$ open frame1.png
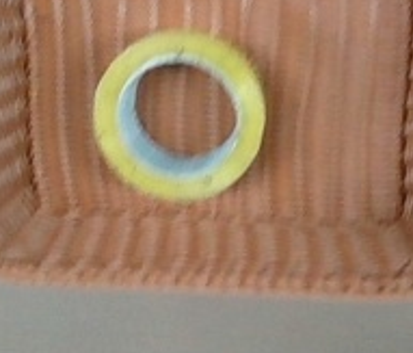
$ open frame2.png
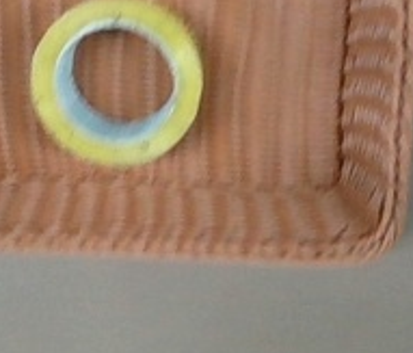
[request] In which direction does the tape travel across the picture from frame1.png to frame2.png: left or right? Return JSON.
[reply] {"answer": "left"}
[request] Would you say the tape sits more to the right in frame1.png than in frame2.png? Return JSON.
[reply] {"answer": "yes"}
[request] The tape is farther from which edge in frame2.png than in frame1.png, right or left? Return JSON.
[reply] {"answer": "right"}
